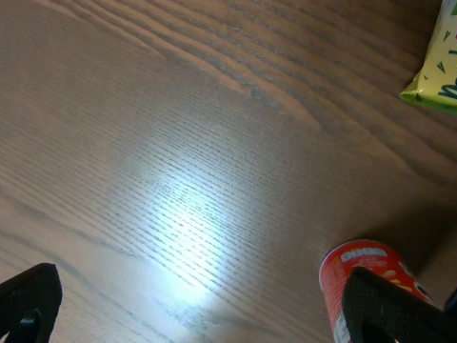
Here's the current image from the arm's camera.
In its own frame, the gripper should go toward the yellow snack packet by 6.3 inches right and 1.4 inches up.
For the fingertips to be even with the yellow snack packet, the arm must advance 5.0 inches.
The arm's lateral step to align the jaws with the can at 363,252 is 4.8 inches right.
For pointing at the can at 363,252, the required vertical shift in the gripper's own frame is down.
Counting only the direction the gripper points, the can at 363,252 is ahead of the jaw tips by 4.3 inches.
